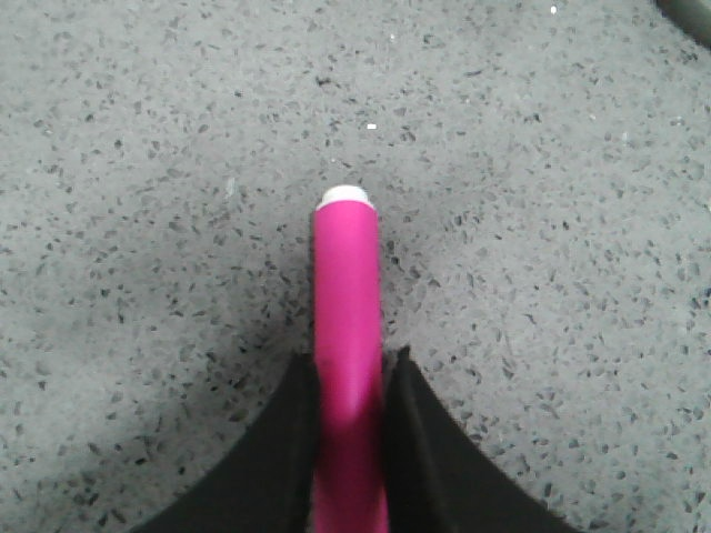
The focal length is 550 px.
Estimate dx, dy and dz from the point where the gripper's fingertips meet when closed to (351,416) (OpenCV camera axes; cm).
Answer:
(0.0, 0.1, -0.8)

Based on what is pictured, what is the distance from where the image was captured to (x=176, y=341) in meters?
0.13

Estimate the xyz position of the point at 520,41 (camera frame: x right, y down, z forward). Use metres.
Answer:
(0.050, -0.062, 0.169)

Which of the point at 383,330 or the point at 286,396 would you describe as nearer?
the point at 286,396

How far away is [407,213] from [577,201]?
0.157 feet

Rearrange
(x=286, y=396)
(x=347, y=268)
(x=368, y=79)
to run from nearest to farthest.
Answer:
(x=286, y=396) → (x=347, y=268) → (x=368, y=79)

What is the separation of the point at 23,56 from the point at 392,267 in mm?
118

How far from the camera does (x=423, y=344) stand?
136mm

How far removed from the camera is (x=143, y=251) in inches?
5.42

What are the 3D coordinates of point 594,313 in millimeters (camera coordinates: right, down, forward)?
(61, 18, 142)

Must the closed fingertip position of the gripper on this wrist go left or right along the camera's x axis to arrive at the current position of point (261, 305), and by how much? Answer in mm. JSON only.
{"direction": "left", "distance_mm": 23}

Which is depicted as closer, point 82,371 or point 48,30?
point 82,371

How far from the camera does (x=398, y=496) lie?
0.09 metres

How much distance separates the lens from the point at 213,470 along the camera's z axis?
7.3 centimetres

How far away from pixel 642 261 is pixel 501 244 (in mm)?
38

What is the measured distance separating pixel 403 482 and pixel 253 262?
0.07 m

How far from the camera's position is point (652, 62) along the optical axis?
17.1 centimetres

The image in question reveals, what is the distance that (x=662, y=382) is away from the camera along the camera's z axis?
5.41 inches

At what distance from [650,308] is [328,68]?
11.0 cm

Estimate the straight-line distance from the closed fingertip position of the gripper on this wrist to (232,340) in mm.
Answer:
35

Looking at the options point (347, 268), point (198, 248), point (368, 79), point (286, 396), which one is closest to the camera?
point (286, 396)

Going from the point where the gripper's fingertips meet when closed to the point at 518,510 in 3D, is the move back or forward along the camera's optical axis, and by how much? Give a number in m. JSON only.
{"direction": "back", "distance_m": 0.050}

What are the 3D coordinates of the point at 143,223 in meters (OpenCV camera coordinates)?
(-0.054, -0.005, 0.140)

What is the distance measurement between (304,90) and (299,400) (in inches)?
3.77

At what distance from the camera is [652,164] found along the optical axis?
0.16 meters

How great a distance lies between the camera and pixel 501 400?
133mm

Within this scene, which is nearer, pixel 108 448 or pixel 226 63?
pixel 108 448
